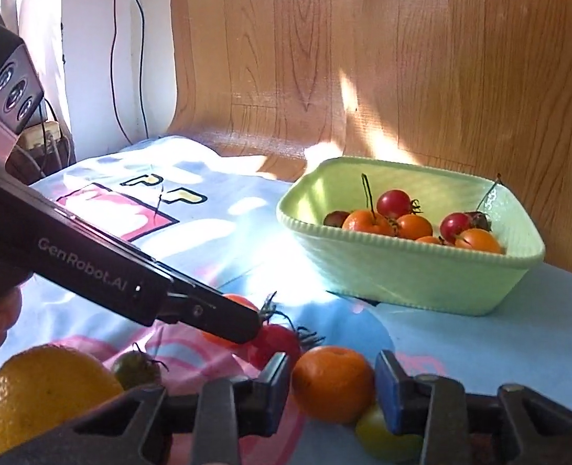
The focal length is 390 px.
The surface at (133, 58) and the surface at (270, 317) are 66.2 centimetres apart.
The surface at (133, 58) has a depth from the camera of 67.1 centimetres.
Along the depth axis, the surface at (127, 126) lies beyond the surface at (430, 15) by 40.2 centimetres.
